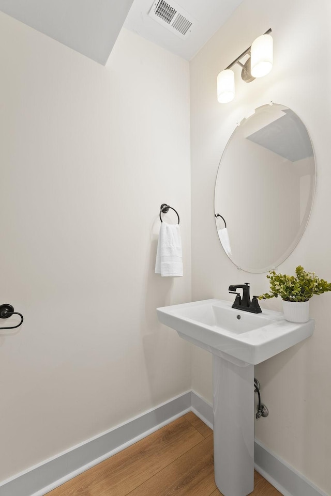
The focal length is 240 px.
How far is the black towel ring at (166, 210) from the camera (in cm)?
165.6
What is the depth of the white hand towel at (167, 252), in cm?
154.0
